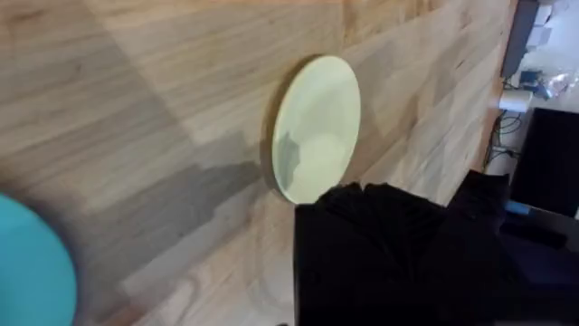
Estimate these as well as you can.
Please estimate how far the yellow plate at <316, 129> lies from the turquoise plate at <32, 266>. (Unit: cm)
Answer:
about 19.2 cm
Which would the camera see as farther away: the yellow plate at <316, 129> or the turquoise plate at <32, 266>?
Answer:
the yellow plate
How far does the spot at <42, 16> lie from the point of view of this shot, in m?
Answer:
about 0.113 m
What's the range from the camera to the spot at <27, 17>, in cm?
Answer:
about 11.0 cm
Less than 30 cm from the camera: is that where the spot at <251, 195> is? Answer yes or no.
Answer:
yes
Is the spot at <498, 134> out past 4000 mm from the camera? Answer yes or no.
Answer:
no
